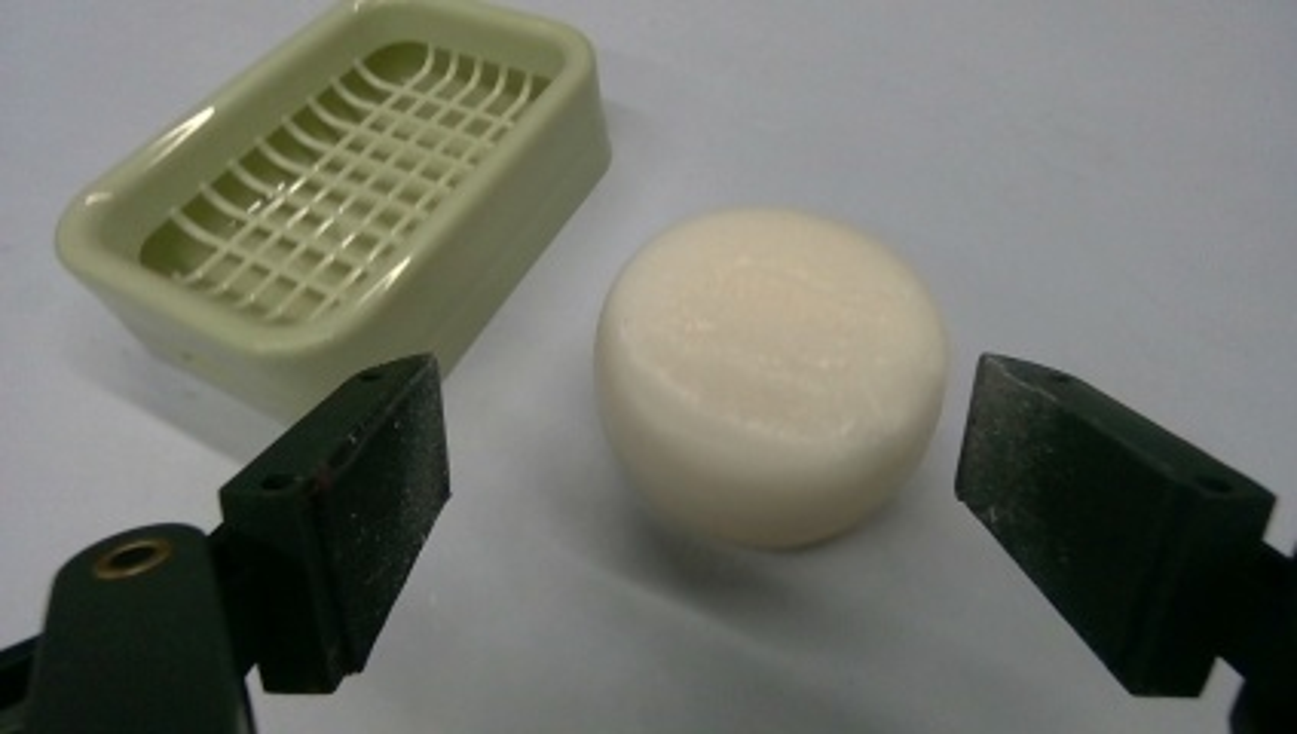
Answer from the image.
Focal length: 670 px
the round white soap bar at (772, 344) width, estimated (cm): 6.1
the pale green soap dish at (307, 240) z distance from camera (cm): 16.1
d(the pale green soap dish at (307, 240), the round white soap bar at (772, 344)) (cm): 11.6
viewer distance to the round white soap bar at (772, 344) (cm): 11.7
